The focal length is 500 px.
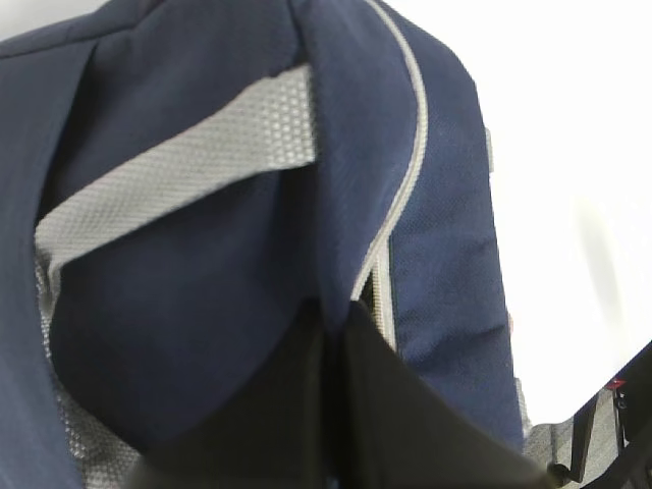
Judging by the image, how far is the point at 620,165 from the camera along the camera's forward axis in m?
0.572

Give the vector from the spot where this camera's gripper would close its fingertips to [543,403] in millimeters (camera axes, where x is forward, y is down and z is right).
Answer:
(378, 142, 212)

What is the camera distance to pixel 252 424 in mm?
67

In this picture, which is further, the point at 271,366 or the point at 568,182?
the point at 568,182

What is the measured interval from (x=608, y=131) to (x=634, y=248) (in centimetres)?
13.6

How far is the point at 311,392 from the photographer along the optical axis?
7.8 centimetres

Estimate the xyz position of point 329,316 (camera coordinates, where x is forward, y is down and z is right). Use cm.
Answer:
(10.8, 1.9, 0.1)

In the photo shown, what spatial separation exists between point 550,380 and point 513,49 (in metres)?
0.329

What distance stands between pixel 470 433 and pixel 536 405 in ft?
1.603

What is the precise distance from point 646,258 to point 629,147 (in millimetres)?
131

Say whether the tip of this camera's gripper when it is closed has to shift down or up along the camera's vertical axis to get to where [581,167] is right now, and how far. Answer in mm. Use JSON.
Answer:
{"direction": "up", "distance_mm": 96}

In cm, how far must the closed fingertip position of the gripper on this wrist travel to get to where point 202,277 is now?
3.8

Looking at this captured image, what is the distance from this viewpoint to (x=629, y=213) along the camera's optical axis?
577mm

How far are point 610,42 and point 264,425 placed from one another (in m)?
0.648

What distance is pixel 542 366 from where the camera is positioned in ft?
1.639

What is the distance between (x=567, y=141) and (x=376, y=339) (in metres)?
0.509

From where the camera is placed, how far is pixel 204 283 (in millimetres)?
123

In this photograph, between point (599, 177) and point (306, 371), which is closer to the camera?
point (306, 371)

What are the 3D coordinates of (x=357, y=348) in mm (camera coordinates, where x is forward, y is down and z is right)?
(93, 22, 6)

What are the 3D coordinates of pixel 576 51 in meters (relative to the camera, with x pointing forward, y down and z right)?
(0.540, -0.188, 0.267)

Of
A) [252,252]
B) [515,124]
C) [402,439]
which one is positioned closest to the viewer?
[402,439]

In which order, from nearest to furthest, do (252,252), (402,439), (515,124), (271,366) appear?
(402,439), (271,366), (252,252), (515,124)

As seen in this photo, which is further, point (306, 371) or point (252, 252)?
point (252, 252)

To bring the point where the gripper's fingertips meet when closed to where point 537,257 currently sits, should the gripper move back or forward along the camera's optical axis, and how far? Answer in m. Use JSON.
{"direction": "forward", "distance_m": 0.382}

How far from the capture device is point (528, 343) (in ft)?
1.612

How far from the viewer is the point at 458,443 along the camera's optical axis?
2.50 inches

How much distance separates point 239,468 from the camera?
0.055 metres
